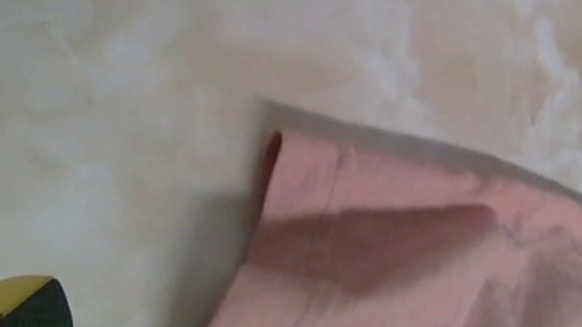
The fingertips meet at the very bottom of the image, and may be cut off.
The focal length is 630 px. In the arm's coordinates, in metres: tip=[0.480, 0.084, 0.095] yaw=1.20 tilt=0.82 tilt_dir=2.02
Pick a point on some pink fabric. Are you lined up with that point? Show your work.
Pink fabric: at (420, 310)
Going straight down, the gripper lands at: (163, 247)
Offset right in the image ≈ 0.072 m
Offset up in the image ≈ -0.021 m
Image right, in the arm's axes = (cos(yaw), sin(yaw)) = (cos(1.20), sin(1.20)) = (0.362, 0.932)
Image up, in the arm's axes = (-sin(yaw), cos(yaw)) = (-0.932, 0.362)
Move = offset right × image right + offset up × image up = 0.072 × (0.362, 0.932) + (-0.021) × (-0.932, 0.362) = (0.046, 0.060) m
New position = tip + move = (0.480, 0.084) + (0.046, 0.060) = (0.526, 0.144) m
Distance to move = √(0.046² + 0.060²) = 0.076 m
Lined up (within 0.02 m)? 0.076 ≥ 0.02, so no
